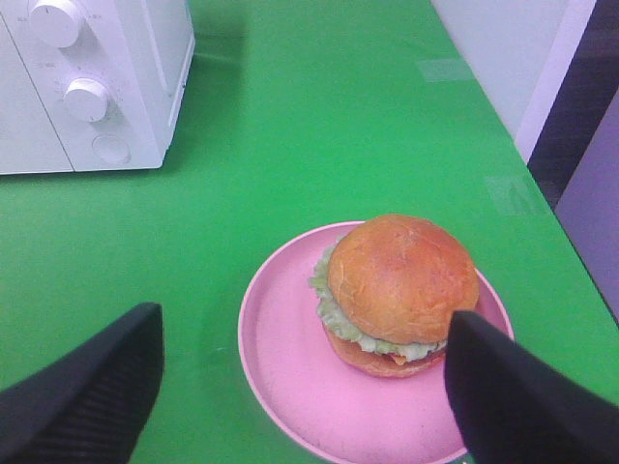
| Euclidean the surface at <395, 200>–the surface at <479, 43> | 284 millimetres |
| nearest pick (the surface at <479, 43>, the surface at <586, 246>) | The surface at <479, 43> |
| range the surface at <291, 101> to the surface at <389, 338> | 382 millimetres |
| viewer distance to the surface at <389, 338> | 324 millimetres |
